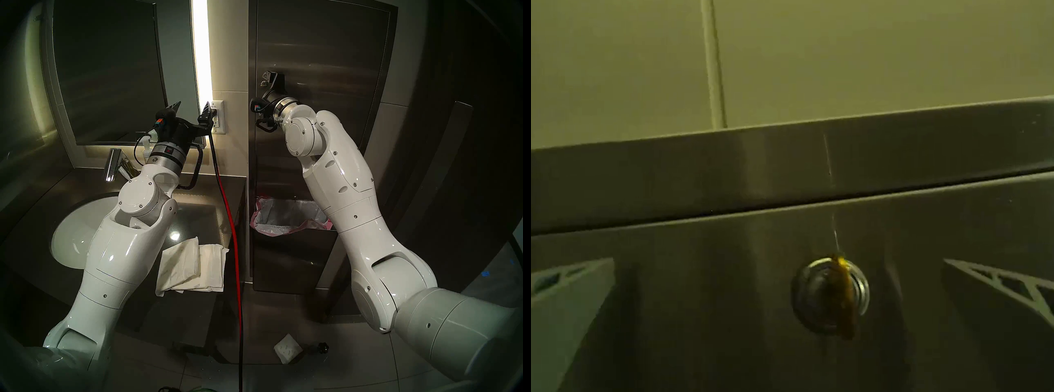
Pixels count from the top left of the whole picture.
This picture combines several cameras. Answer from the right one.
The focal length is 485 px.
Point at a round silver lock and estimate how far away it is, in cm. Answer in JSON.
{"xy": [817, 295], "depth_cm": 13.9}
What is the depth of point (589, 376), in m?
0.13
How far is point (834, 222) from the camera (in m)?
0.15
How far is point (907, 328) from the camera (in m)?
0.14
